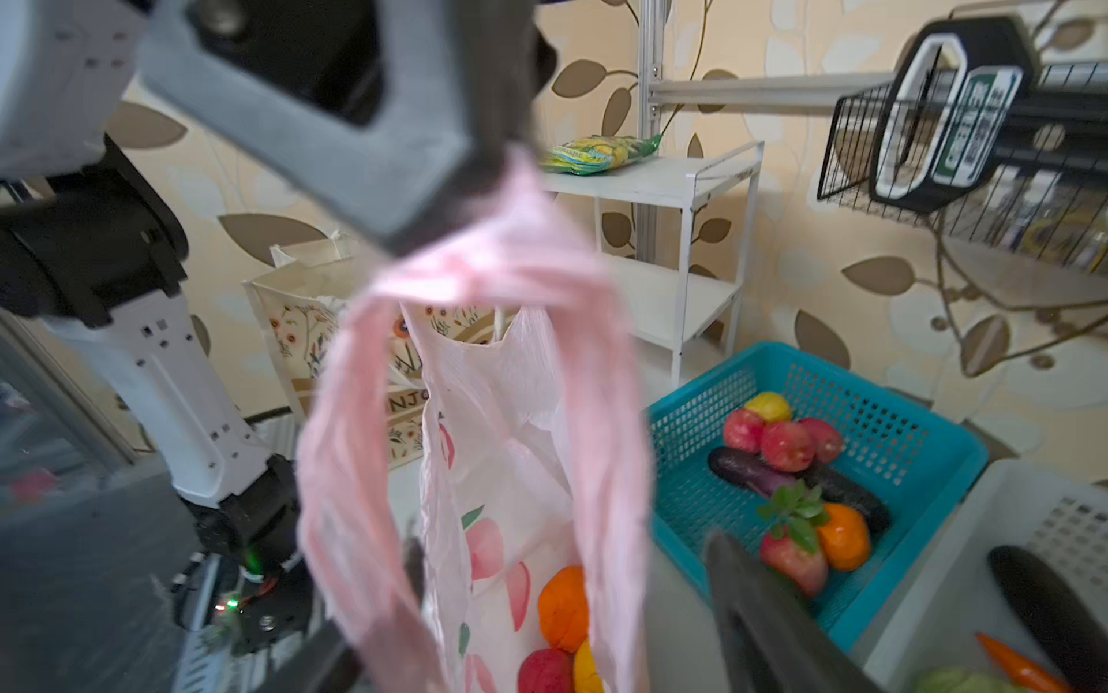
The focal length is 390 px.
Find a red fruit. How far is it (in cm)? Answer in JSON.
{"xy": [543, 669], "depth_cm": 32.5}
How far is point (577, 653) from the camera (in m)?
0.34
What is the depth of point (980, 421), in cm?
46.0
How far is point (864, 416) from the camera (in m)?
0.50
